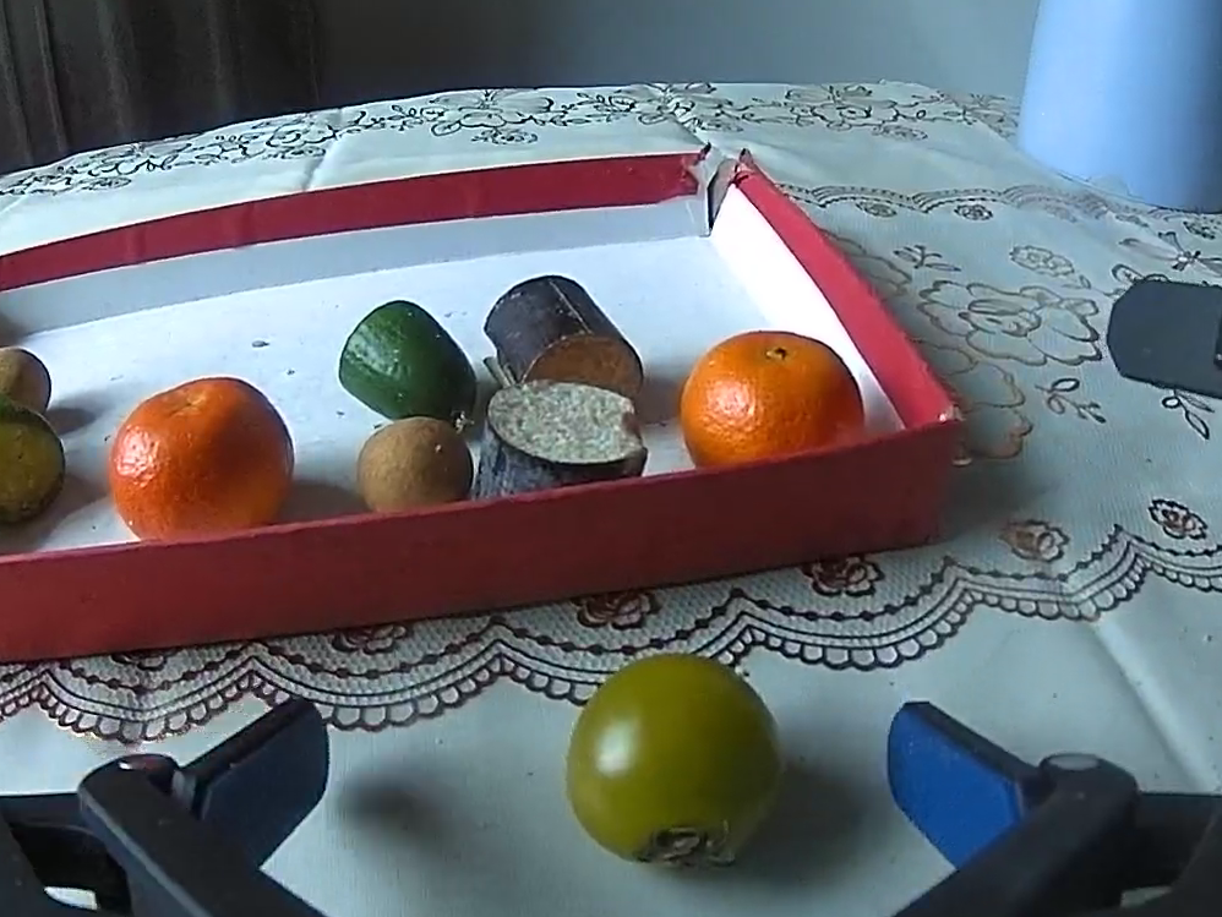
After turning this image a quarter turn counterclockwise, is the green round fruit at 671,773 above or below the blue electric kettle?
below

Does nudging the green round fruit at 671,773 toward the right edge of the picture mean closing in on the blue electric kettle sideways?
yes

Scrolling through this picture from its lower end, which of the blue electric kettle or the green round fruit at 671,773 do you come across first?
the green round fruit

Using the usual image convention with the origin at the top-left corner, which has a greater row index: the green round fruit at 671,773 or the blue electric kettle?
the green round fruit

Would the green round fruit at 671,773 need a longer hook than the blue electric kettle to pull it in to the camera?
no

